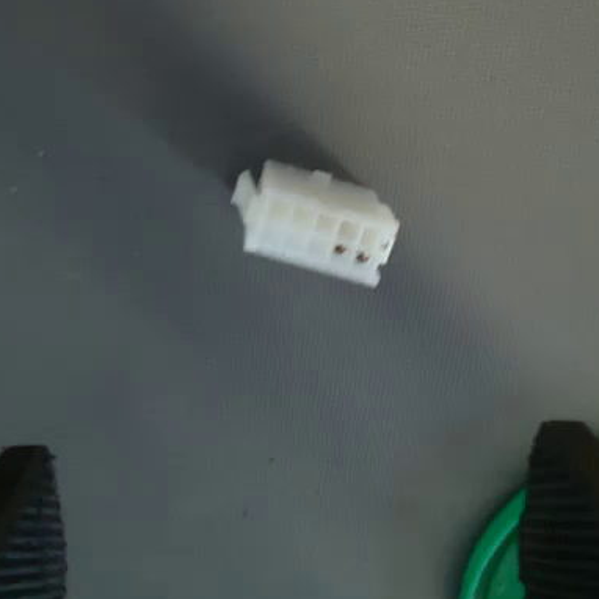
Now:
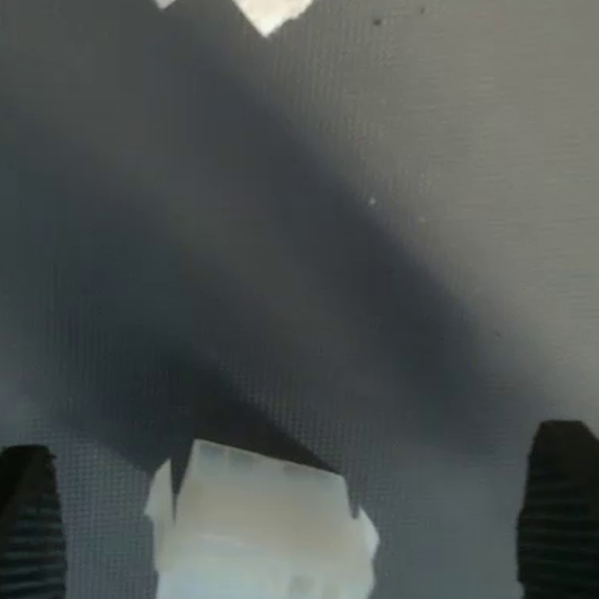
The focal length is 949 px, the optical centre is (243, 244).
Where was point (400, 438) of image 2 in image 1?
[421, 163]
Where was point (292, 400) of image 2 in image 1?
[344, 133]
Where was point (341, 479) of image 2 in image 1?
[371, 190]
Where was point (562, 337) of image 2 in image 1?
[542, 85]
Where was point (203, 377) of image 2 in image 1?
[279, 113]
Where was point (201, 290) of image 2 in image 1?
[281, 45]
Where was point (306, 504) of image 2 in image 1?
[355, 196]
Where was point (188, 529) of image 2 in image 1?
[277, 192]
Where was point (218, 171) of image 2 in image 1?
out of view
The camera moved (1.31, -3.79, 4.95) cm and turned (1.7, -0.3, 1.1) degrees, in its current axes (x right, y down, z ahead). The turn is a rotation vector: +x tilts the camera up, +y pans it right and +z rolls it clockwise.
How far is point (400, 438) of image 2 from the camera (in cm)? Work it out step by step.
Same point in image 1: (421, 163)
Lens distortion: small
Corrected for the turn = (421, 163) rotated by (-1.7, 0.3, -1.1) degrees = (424, 188)
Shift in y = 188 - 438 = -250 px
Pixels from centre = 188 - 244 = -56 px
Depth = (focal length · move down - pixels from centre · move ahead) / shift = (949 · (-3.79) - (-56) · 4.95) / (-250) = (-3596.71 - (-277.2)) / (-250) = -3319.51 / (-250) = 13.3 cm
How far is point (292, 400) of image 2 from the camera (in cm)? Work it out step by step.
Same point in image 1: (344, 133)
Lens distortion: small
Corrected for the turn = (344, 133) rotated by (-1.7, 0.3, -1.1) degrees = (347, 159)
Shift in y = 159 - 400 = -241 px
Pixels from centre = 159 - 244 = -85 px
Depth = (focal length · move down - pixels from centre · move ahead) / shift = (949 · (-3.79) - (-85) · 4.95) / (-241) = (-3596.71 - (-420.75)) / (-241) = -3175.96 / (-241) = 13.2 cm
